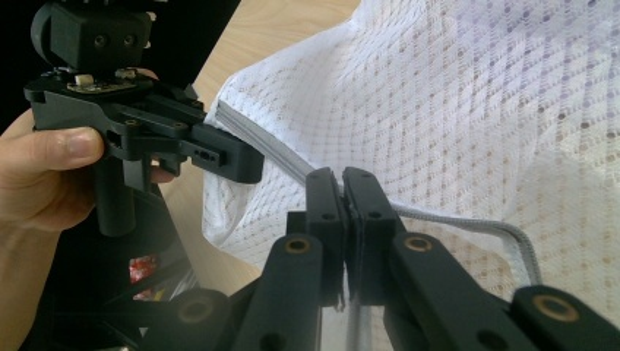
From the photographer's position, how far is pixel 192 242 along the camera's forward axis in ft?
1.05

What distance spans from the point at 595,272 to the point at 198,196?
31.7 cm

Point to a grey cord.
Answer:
(468, 224)

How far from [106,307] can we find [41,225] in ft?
4.33

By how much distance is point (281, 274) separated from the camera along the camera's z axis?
0.198ft

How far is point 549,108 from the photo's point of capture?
0.424 ft

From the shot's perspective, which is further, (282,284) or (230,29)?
(230,29)

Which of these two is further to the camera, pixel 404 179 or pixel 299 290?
pixel 404 179

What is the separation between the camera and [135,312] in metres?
1.30

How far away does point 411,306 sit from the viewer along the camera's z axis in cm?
6.0

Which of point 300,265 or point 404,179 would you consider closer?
point 300,265

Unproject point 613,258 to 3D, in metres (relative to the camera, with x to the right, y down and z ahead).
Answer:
(0.110, 0.030, 0.115)

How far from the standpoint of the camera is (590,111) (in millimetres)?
120

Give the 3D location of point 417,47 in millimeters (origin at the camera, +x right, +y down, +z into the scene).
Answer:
(60, -71, 175)

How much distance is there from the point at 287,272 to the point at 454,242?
11.0 centimetres

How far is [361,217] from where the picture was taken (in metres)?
0.08

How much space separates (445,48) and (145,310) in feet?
5.01

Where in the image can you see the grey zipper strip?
(266, 145)

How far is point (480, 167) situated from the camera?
14.8 cm
